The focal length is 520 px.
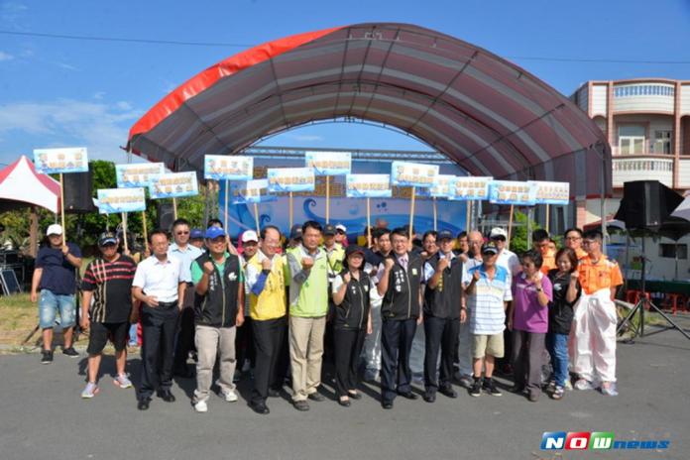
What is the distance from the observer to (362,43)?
8.93m

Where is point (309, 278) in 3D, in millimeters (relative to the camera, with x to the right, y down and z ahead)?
(-314, 429, 4605)

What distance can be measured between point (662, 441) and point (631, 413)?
66 centimetres

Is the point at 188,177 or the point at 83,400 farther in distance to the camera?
the point at 188,177

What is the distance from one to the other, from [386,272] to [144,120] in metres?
4.91

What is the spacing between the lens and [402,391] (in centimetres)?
497

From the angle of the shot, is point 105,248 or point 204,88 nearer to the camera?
point 105,248

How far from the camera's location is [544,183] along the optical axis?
7848 millimetres

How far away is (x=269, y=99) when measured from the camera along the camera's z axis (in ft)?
37.1

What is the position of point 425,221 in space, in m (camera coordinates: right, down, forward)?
(2.37, -0.25, 15.14)

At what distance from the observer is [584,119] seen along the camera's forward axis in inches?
368

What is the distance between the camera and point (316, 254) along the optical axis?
4.66m

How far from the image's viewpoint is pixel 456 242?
6.64m

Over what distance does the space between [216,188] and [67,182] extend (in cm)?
579

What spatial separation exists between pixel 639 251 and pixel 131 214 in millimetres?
20837

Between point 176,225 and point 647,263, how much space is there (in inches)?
602

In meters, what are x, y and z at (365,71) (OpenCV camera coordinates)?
(0.42, -3.28, 10.70)

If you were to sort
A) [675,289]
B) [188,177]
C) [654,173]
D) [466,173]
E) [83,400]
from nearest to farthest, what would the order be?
[83,400] < [188,177] < [675,289] < [466,173] < [654,173]

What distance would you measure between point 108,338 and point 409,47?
6.83 metres

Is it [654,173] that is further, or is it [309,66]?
[654,173]

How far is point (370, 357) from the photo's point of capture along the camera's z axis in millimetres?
5664

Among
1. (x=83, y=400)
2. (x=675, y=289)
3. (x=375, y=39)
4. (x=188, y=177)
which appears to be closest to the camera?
(x=83, y=400)

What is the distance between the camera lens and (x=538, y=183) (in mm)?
7836
